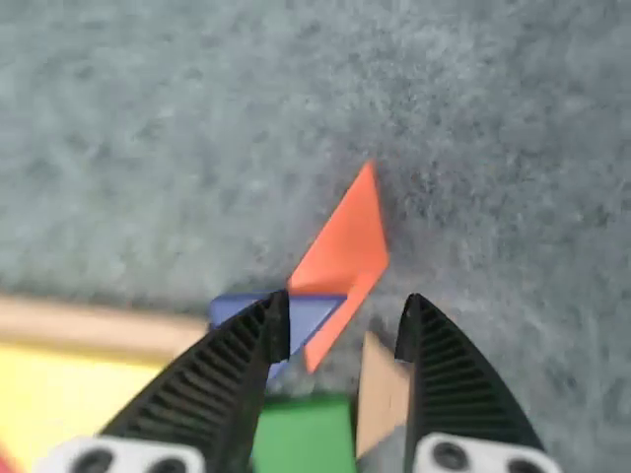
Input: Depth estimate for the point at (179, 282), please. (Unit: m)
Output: 0.173 meters
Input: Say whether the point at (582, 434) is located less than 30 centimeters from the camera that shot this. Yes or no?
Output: yes
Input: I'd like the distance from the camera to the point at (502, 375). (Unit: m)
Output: 0.169 meters
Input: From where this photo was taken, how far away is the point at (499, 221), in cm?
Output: 16.3 centimeters
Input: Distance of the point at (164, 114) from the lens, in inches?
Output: 6.5 inches
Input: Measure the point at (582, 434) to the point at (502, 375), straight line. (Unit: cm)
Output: 3.8 centimeters
